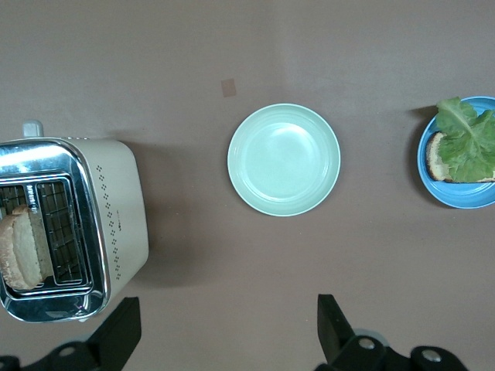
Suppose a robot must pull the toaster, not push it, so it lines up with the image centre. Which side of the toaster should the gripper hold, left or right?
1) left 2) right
2)

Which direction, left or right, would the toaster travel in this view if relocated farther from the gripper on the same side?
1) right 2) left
2)

